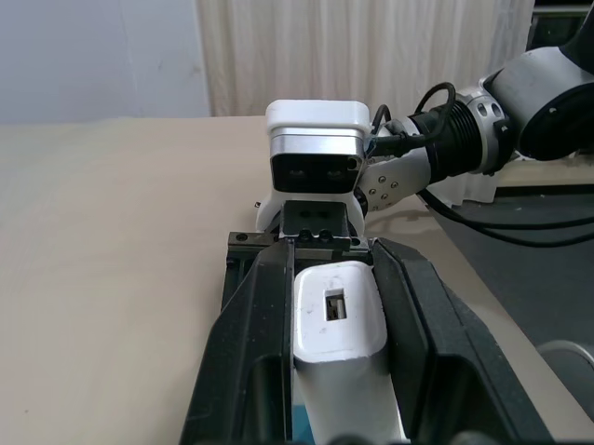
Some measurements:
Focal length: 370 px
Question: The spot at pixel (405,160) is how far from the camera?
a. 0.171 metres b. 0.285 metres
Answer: b

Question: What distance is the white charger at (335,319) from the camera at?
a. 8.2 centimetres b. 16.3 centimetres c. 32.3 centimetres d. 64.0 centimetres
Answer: a

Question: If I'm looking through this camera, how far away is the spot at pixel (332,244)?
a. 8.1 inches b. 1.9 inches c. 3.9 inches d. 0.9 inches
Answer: a

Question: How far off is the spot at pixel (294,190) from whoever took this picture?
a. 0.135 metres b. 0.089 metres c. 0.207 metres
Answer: c

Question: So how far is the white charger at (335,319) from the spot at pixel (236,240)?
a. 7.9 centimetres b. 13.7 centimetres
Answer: b

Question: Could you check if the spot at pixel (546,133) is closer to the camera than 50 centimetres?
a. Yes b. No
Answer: a

